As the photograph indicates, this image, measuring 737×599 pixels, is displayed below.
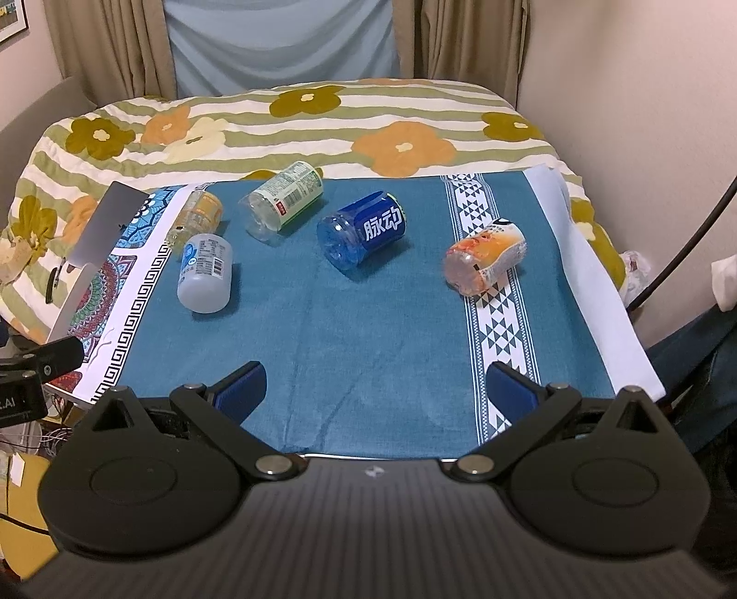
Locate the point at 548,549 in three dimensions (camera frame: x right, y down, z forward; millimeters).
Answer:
(25, 38, 33)

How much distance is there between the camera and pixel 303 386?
0.311 metres

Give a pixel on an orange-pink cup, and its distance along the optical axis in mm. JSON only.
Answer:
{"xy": [486, 261], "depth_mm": 332}

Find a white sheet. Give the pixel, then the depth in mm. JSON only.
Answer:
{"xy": [594, 286], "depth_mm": 305}

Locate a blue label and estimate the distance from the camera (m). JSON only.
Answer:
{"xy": [190, 250], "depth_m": 0.345}

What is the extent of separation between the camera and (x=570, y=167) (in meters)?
1.008

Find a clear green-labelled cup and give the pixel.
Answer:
(286, 201)

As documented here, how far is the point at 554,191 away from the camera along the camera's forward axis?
0.444 m

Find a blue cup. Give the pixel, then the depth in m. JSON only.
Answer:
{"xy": [364, 235], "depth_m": 0.361}

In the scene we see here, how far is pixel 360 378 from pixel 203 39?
5.687 ft

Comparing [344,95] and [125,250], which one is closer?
[125,250]

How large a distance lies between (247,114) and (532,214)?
102.9cm

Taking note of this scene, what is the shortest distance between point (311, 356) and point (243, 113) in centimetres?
106.9

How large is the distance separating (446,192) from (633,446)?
469 mm

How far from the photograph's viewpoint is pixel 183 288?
32.4 cm

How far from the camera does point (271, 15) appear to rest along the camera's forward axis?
3.809 ft

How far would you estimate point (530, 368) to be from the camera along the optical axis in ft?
1.027

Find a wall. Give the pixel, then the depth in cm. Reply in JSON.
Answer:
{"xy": [645, 115], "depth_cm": 58.8}

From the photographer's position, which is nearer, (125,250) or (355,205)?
(355,205)

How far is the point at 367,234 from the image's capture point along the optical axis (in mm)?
363

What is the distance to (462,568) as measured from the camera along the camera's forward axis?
0.033 meters

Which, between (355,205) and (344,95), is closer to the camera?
(355,205)

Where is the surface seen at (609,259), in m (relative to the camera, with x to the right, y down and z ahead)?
(0.466, -0.048, 0.562)
